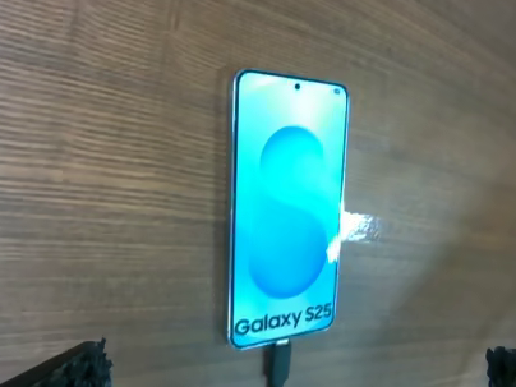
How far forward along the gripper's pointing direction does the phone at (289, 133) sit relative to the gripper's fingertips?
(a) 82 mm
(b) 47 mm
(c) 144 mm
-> (c) 144 mm
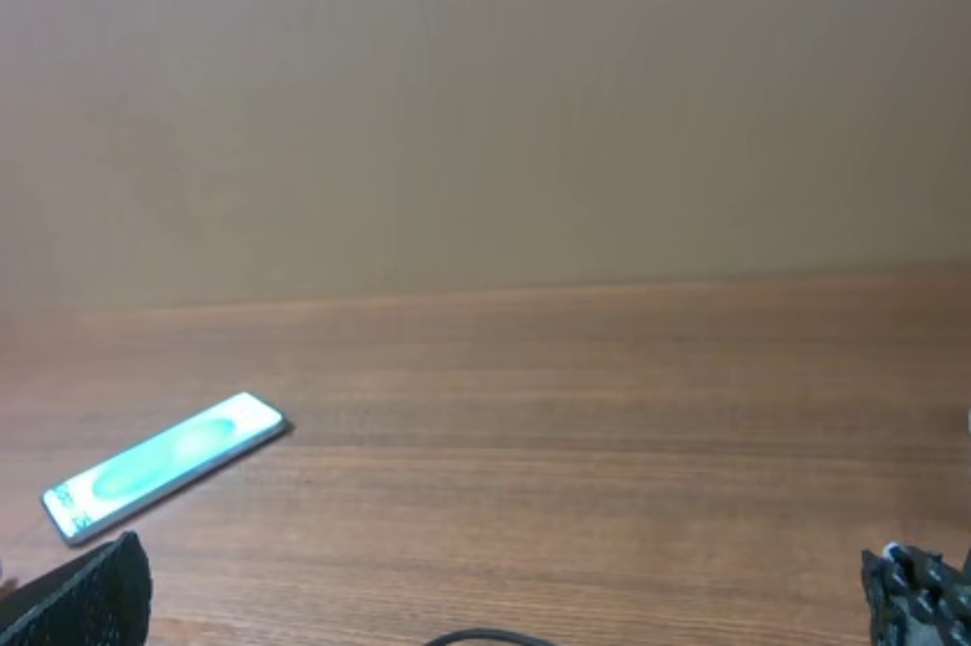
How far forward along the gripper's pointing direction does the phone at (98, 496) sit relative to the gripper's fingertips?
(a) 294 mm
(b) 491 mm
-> (a) 294 mm
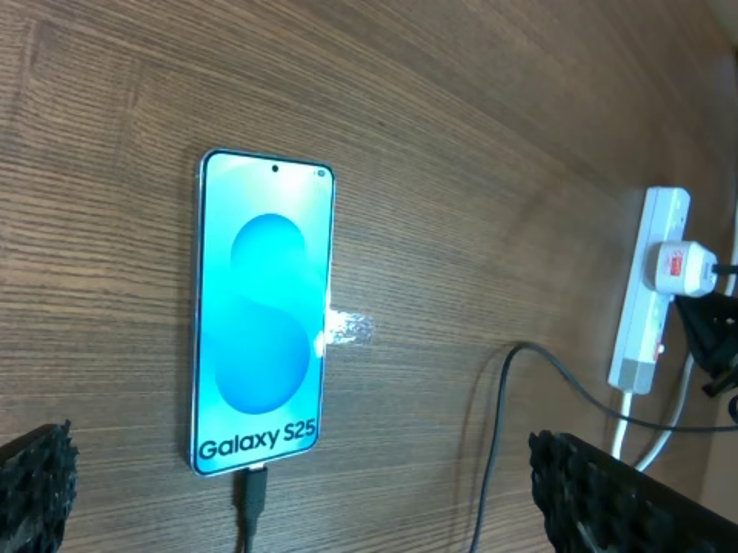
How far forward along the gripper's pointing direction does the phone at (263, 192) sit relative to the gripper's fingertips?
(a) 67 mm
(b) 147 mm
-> (b) 147 mm
